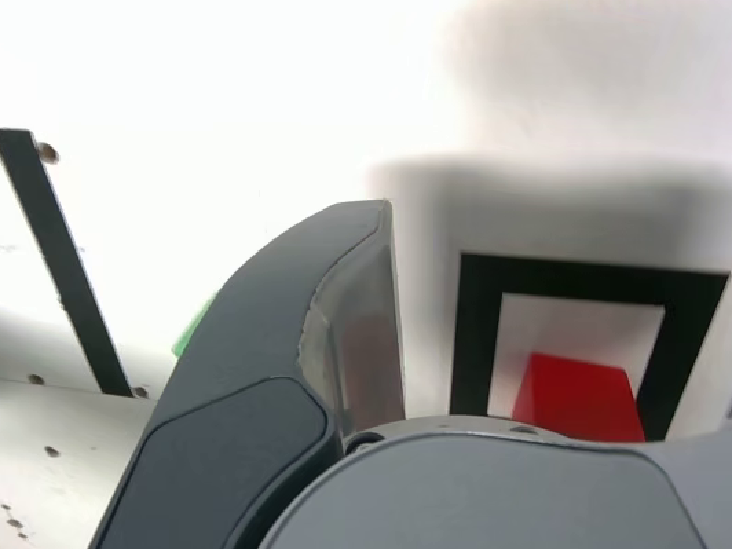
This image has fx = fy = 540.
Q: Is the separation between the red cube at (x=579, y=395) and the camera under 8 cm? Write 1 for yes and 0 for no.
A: 0
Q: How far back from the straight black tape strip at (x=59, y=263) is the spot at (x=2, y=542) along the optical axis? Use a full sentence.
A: The spot at (x=2, y=542) is more remote from the camera than the straight black tape strip at (x=59, y=263) by 18.4 cm.
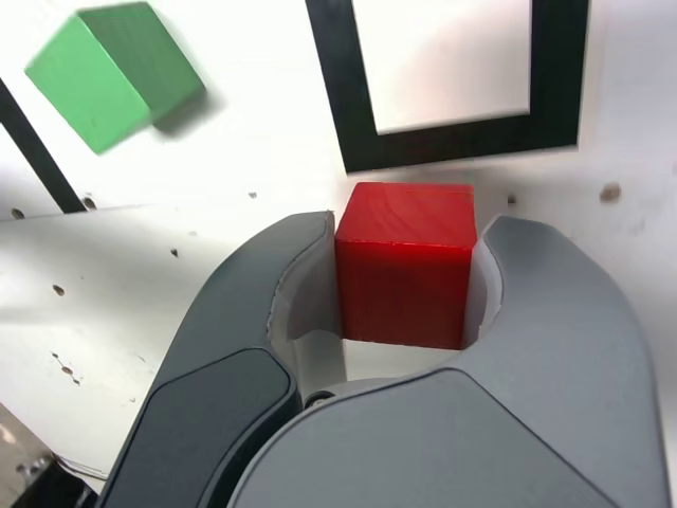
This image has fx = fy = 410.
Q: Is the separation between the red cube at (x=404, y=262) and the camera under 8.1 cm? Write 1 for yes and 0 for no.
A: 0
